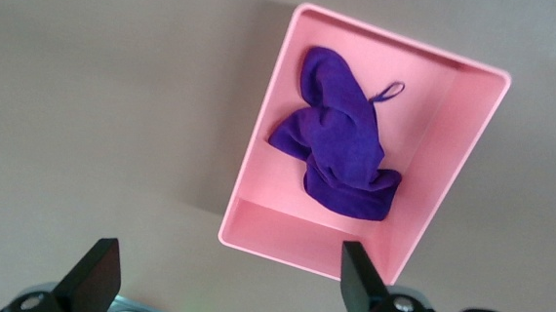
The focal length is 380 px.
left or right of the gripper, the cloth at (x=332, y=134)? right
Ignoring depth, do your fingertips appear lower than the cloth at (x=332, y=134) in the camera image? yes
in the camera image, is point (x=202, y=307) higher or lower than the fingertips lower
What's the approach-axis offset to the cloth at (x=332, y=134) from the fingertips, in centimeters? 31.5 centimeters
